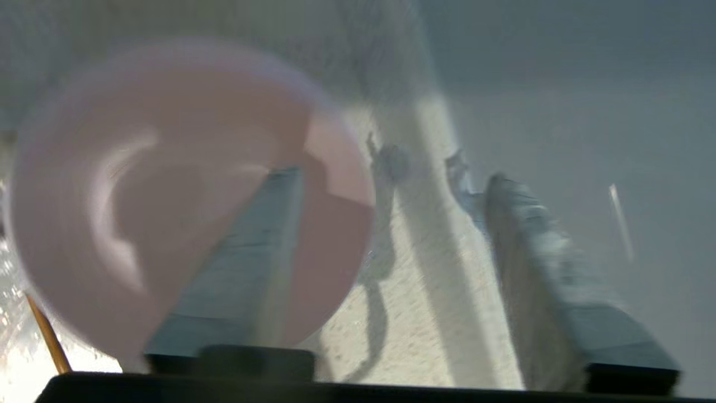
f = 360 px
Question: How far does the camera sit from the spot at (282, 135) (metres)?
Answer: It's roughly 0.165 m from the lens.

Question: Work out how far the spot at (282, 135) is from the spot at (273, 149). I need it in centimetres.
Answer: My estimate is 0.8 cm.

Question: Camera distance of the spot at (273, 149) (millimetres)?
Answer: I'd say 167 mm.

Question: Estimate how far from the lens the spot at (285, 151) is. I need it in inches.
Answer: 6.6 in.

